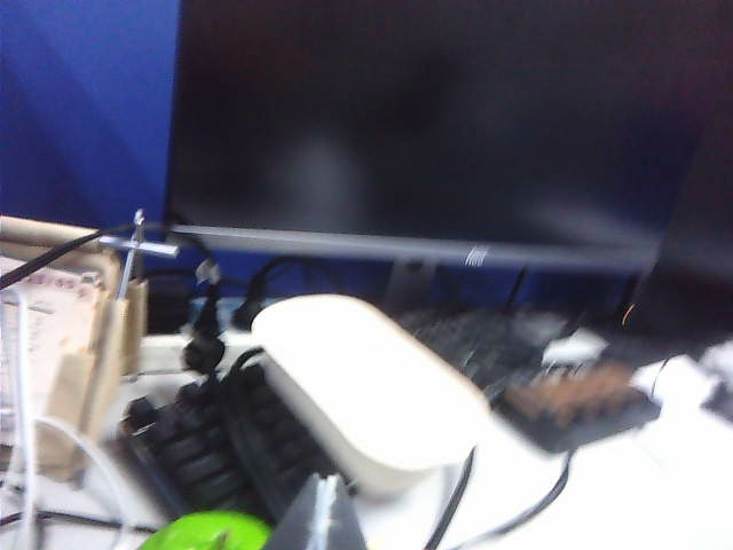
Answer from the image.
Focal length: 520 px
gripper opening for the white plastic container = 4.0 inches
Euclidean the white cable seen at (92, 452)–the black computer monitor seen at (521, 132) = 18.1 inches
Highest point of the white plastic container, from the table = 4.2 inches
